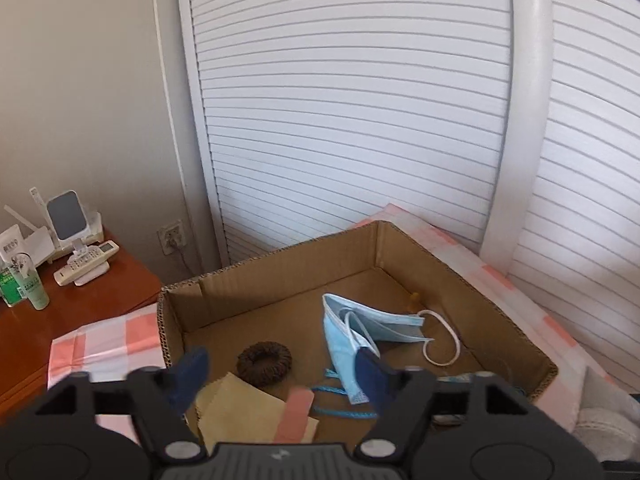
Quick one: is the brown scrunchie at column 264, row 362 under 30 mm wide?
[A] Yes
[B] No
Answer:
B
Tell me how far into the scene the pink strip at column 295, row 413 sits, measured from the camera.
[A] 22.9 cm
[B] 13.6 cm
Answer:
A
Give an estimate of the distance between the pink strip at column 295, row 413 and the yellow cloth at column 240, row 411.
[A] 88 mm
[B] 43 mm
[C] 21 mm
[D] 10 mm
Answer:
B
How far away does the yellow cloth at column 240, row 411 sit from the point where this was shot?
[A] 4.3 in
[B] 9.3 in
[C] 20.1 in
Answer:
B
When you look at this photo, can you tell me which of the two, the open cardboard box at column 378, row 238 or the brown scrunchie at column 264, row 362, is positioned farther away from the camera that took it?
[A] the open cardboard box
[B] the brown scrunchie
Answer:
A
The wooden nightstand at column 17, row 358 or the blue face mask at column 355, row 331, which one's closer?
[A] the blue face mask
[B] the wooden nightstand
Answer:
A
